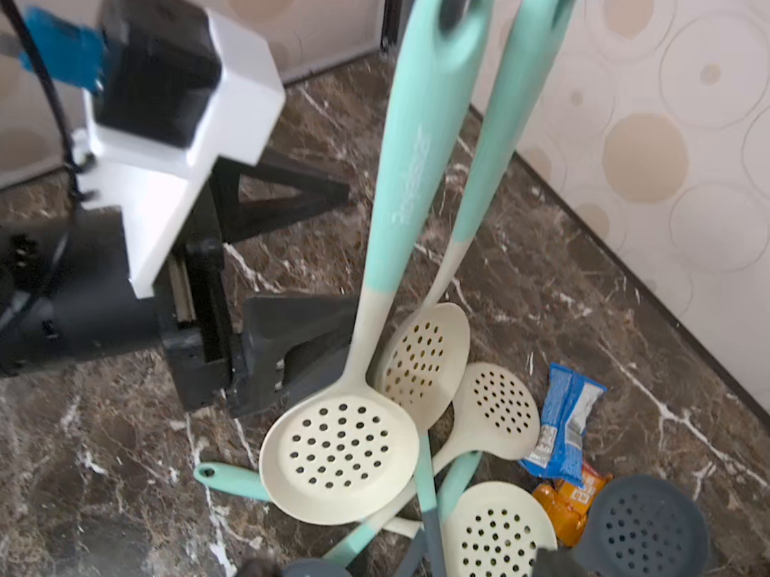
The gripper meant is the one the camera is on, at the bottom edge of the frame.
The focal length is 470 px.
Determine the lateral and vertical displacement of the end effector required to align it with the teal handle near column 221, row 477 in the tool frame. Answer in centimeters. The alignment correction needed for the teal handle near column 221, row 477 in the gripper frame is 16.6 centimeters left and 21.8 centimeters down.
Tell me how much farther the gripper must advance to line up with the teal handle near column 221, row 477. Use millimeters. The forward offset of the teal handle near column 221, row 477 from the gripper's fingertips along the tool axis is 242 millimeters.
